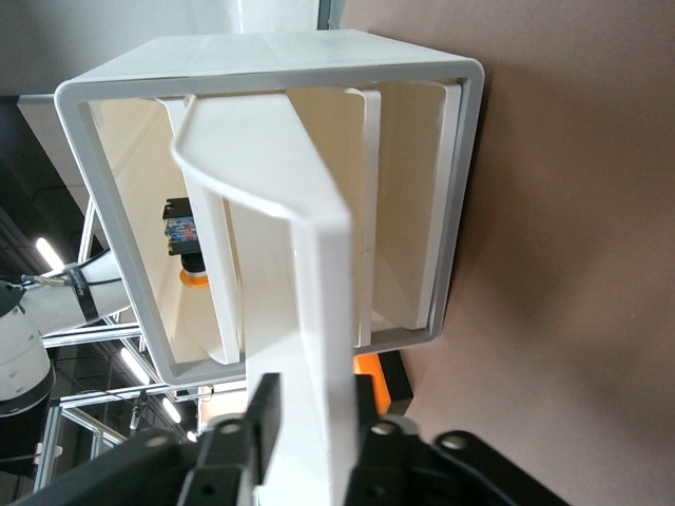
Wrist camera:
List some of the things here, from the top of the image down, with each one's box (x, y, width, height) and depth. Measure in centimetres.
orange and black object: [162, 198, 47, 90], 33.4 cm
orange and black object: [353, 351, 60, 63], 53.8 cm

